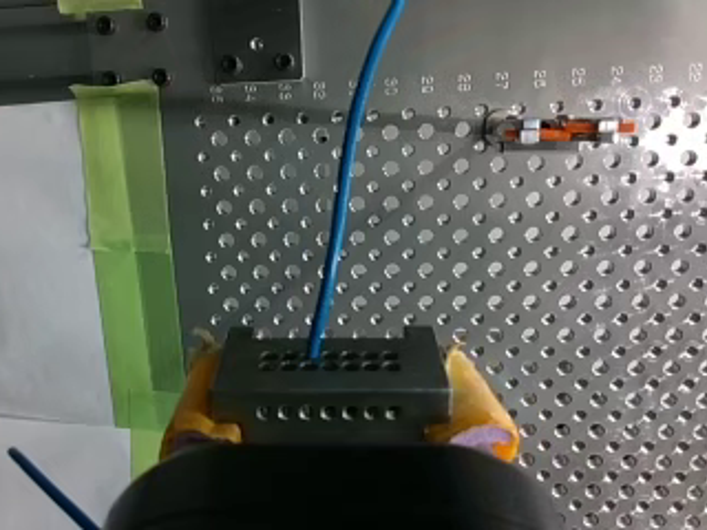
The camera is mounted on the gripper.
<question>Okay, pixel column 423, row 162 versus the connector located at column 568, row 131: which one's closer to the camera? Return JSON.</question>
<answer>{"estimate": "connector located at column 568, row 131"}</answer>
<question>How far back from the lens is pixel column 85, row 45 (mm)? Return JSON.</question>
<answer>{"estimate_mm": 385}</answer>
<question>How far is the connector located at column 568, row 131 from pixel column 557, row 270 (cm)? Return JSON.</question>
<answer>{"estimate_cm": 17.7}</answer>
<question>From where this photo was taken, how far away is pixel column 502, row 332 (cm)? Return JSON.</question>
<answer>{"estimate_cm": 40.1}</answer>
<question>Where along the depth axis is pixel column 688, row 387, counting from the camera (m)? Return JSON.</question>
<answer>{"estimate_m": 0.403}</answer>
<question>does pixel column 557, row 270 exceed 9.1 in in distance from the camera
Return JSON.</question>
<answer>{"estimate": true}</answer>
